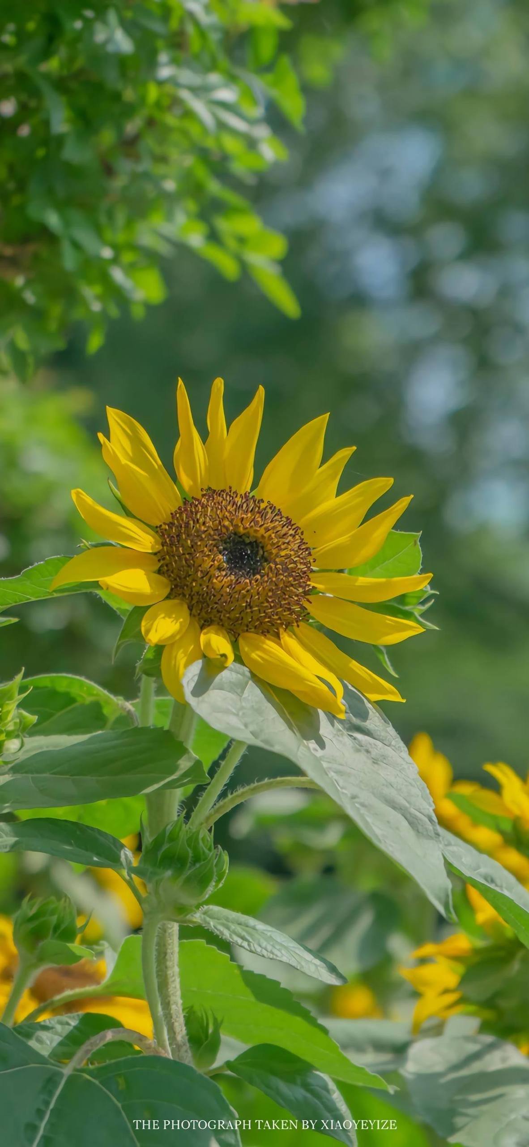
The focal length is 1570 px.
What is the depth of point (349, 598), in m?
0.611
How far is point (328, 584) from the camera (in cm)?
61.6
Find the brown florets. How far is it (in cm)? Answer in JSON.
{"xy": [236, 562], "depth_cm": 60.8}
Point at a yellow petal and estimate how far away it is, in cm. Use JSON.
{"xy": [366, 586], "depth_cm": 60.9}
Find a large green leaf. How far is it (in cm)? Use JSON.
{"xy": [334, 763], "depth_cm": 52.6}
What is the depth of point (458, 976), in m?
0.765
